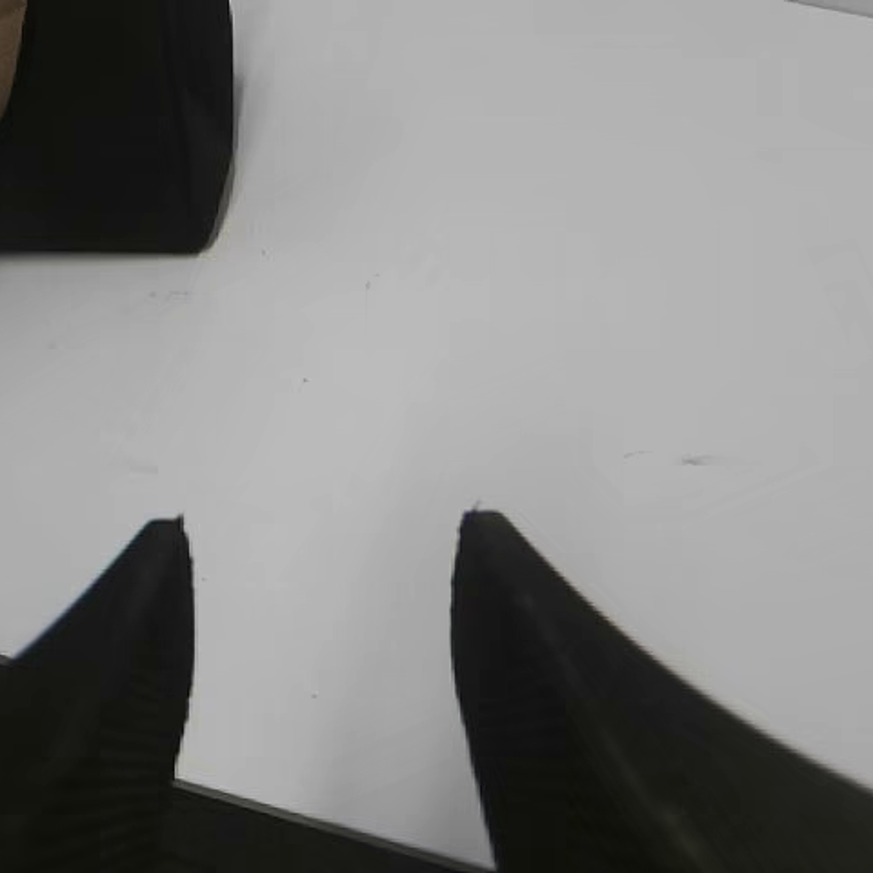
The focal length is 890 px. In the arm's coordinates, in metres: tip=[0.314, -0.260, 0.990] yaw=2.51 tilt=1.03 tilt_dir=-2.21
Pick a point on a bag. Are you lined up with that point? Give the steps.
Bag: pixel (95, 126)
Going straight down, the gripper lands at: (311, 851)
Error right in the picture: about -0.093 m
Error up in the picture: about 0.278 m
Picture right, in the arm's axes = (cos(yaw), sin(yaw)) = (cos(2.51), sin(2.51)) = (-0.807, 0.590)
Picture up, in the arm's axes = (-sin(yaw), cos(yaw)) = (-0.590, -0.807)
Move = error right * picture right + error up * picture up = -0.093 * (-0.807, 0.590) + 0.278 * (-0.590, -0.807) = (-0.089, -0.279) m
New position = tip + move = (0.314, -0.260) + (-0.089, -0.279) = (0.225, -0.539) m
Length of the move = sqrt((-0.089)^2 + (-0.279)^2) = 0.293 m
Lined up (within 0.02 m)? 0.293 >= 0.02, so no
